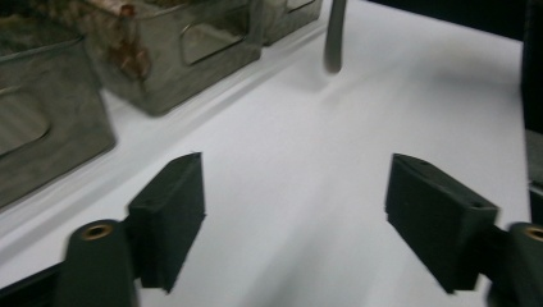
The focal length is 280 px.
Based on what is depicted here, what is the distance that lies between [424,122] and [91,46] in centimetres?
28.7

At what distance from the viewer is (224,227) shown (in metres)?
0.16

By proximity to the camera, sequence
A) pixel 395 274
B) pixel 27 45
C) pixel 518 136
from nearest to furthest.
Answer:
pixel 395 274
pixel 27 45
pixel 518 136

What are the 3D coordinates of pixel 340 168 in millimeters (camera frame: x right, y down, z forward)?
(51, 11, 202)

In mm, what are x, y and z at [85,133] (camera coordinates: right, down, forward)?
(-114, -12, 170)

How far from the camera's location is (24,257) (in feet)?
0.45

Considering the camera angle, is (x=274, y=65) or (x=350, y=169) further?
(x=274, y=65)

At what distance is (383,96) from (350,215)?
157 mm

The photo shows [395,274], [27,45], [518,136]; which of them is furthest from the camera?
[518,136]

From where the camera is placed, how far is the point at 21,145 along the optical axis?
0.15 m

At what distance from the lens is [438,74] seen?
32.8cm

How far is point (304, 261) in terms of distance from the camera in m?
0.15

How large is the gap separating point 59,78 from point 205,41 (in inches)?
7.88

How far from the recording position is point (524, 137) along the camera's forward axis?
0.842 ft

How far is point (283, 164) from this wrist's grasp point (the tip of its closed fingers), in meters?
0.09

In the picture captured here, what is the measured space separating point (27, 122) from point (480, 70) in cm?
45.3

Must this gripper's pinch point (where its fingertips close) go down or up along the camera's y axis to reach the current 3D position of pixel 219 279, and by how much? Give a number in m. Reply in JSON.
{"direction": "down", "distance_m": 0.057}

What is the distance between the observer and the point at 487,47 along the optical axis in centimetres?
40.8

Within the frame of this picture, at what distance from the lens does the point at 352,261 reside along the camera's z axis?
6.00 inches

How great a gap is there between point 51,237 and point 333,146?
7.35 inches

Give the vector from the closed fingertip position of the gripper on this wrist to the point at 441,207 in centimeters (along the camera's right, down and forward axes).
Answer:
(3.3, 0.8, -4.2)

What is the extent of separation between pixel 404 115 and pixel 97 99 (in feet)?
0.81

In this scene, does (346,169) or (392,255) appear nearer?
(392,255)

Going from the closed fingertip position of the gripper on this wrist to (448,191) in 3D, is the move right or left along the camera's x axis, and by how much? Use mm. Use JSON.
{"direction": "right", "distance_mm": 35}

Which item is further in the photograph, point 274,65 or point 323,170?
point 274,65

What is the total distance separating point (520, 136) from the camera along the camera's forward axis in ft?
0.84

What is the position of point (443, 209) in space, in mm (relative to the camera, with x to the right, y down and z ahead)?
(44, 14, 70)
